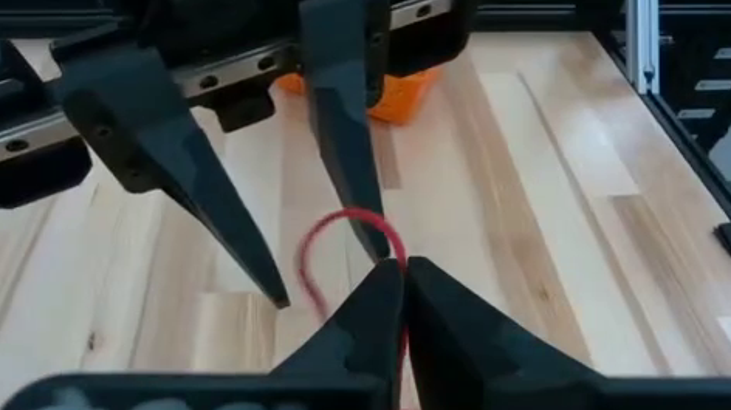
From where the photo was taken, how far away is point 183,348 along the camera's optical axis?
0.913 feet

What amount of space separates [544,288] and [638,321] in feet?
0.19

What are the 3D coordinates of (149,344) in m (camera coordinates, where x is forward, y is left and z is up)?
(0.280, 0.121, -0.078)

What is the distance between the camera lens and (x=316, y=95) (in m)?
0.15

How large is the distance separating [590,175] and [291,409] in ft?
1.28

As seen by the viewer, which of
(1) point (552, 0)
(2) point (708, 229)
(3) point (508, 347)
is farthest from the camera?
(1) point (552, 0)

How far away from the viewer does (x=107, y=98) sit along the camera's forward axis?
133mm

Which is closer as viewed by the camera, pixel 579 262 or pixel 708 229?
pixel 579 262

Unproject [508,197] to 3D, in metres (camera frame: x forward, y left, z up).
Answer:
(0.364, -0.104, 0.006)

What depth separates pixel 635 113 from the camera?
43.5cm

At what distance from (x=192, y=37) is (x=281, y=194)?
0.673 feet

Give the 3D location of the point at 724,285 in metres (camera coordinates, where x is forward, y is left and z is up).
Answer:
(0.320, -0.229, -0.051)

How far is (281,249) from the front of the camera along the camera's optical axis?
325 millimetres

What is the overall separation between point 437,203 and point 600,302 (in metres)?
0.12

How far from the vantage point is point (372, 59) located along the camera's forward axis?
0.17 m

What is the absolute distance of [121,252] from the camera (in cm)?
31.9

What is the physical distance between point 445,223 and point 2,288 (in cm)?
27.9

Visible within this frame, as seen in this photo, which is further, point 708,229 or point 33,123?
point 708,229

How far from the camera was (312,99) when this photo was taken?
152 mm

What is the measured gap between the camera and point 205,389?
3.6 cm

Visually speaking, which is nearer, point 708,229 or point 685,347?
point 685,347

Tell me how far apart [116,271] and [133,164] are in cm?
18.0

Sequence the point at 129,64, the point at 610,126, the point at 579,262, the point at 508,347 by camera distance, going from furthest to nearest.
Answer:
the point at 610,126 → the point at 579,262 → the point at 129,64 → the point at 508,347
